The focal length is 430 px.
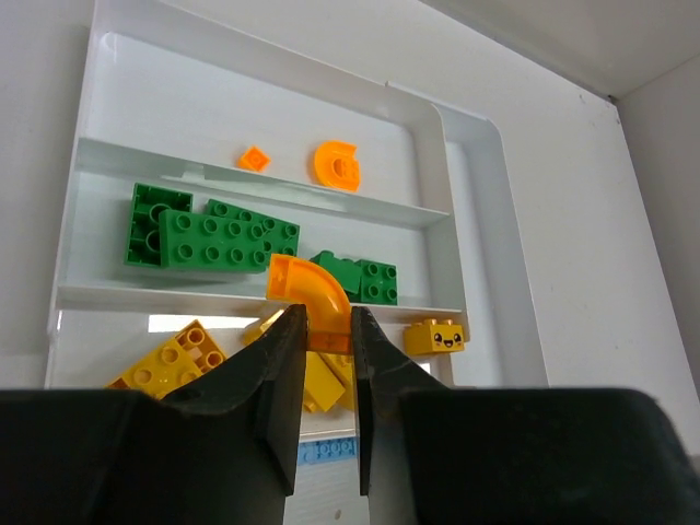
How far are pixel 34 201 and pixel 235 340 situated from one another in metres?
0.133

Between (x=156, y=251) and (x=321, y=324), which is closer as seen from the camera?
(x=321, y=324)

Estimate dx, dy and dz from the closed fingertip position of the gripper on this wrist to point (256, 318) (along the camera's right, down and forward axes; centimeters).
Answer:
(-5.5, 1.6, 12.4)

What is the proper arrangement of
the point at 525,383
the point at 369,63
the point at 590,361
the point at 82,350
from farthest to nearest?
the point at 590,361
the point at 369,63
the point at 525,383
the point at 82,350

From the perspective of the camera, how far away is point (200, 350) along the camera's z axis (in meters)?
0.238

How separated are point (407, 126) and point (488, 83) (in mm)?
179

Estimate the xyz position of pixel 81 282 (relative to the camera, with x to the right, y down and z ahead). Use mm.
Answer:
(-146, 8, 228)

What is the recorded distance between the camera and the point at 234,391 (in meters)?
0.077

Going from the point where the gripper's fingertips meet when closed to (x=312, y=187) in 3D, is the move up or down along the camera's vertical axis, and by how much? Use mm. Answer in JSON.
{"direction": "up", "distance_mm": 71}

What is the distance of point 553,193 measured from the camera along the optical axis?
516 mm

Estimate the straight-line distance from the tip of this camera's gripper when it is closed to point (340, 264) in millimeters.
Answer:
132

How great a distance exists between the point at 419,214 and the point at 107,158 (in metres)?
0.218

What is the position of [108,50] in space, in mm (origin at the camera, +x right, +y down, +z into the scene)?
(-156, -139, 271)

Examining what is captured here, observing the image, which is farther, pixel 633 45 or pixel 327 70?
pixel 633 45

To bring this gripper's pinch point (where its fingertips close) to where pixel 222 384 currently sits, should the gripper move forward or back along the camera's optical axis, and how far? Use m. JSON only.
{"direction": "back", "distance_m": 0.070}

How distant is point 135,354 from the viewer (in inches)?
9.17

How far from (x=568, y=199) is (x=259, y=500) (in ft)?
1.816

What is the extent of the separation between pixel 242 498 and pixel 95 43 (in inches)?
11.64

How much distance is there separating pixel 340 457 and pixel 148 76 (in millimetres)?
281

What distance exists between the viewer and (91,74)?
0.249 m

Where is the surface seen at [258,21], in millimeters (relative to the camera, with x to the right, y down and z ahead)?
(-76, -201, 345)

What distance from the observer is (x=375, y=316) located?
1.017ft

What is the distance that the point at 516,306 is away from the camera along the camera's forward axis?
376 mm

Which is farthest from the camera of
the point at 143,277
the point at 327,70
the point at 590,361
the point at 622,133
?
the point at 622,133

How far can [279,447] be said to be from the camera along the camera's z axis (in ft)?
0.261

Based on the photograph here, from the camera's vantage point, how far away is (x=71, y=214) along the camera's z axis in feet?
0.737

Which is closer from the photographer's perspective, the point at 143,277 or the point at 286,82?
the point at 143,277
